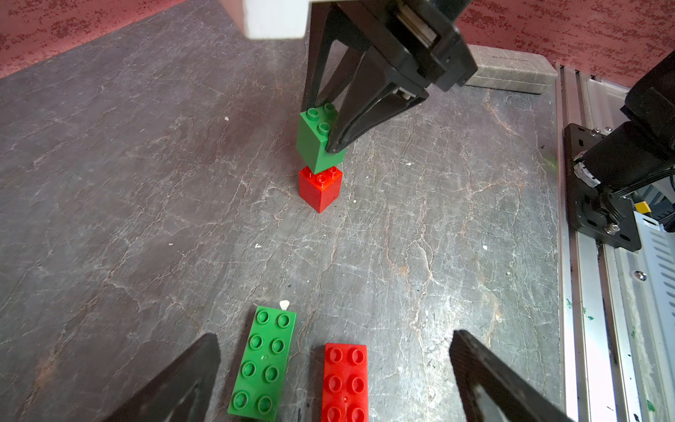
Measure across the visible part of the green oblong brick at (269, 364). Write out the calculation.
Physical span: about 3.2 cm
Opposite edges: (242, 358), (285, 369)
Span in pixels = sqrt((285 - 242)^2 + (369 - 358)^2) = 44 px
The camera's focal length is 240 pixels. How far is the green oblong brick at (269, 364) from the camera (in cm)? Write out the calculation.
Distance = focal length * physical span / span in pixels = 240 * 3.2 / 44 = 17.5 cm
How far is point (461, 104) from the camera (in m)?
0.388
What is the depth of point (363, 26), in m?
0.133
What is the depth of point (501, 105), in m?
0.398
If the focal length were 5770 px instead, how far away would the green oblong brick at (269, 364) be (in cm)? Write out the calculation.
Distance = focal length * physical span / span in pixels = 5770 * 3.2 / 44 = 419.6 cm
